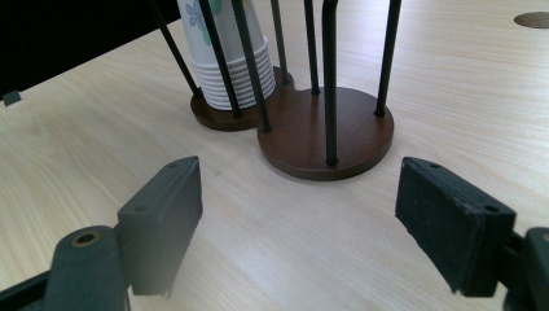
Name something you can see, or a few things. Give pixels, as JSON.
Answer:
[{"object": "holder", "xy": [324, 139]}]

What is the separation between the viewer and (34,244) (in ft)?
0.65

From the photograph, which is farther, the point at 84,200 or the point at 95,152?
the point at 95,152

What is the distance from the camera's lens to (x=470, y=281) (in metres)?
0.07

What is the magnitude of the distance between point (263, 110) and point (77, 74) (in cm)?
38.0

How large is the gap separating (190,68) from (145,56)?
116 mm

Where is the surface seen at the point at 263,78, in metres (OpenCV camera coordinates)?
(-0.009, -0.069, 0.255)

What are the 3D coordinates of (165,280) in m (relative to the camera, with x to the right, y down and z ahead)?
(-0.026, 0.030, 0.067)

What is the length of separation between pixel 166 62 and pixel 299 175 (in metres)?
0.31

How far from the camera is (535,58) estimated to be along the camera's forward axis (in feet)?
0.85

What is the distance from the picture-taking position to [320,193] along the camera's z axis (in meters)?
0.19

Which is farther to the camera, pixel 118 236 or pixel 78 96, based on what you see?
pixel 78 96

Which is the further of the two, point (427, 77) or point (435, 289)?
point (427, 77)

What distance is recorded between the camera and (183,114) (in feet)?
0.96

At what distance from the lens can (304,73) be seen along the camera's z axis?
31.4cm

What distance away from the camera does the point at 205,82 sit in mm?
248

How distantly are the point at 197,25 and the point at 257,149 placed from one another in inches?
4.19

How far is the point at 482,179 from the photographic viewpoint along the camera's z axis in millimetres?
176
